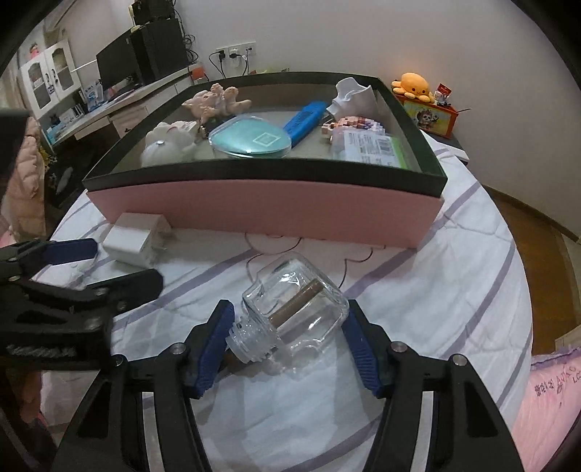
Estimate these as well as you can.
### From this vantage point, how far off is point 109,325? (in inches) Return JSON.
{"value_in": 2.5}

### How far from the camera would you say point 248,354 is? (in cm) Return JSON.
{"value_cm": 9.8}

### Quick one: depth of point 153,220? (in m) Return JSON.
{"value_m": 0.145}

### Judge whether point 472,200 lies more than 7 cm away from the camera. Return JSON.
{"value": true}

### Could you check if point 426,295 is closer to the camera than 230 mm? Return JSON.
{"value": true}

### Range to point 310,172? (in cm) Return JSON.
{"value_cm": 10.5}

